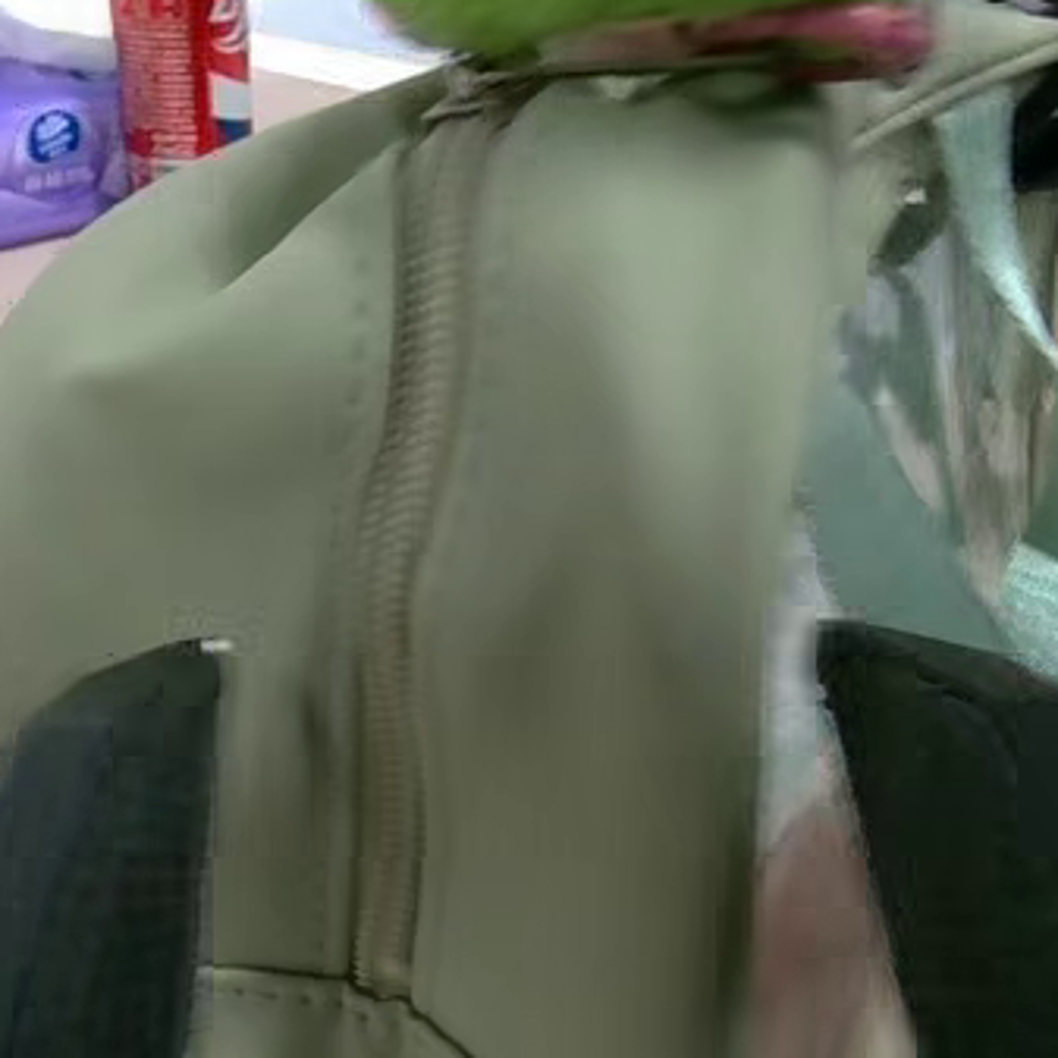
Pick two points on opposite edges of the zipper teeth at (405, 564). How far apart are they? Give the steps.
Physical size ≈ 8.9 cm
Edge pixels: (364, 988), (449, 117)
Size in pixels = √((449 − 364)² + (988 − 117)²) = 875 px
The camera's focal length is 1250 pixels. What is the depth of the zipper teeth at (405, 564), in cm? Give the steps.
Distance = focal length × physical size / size in pixels = 1250 × 8.9 / 875 = 12.7 cm
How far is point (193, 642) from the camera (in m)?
0.118
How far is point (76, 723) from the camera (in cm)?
8.9
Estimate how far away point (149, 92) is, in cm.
49.5
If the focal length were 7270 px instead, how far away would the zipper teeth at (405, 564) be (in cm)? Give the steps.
Distance = focal length × physical size / size in pixels = 7270 × 8.9 / 875 = 73.9 cm
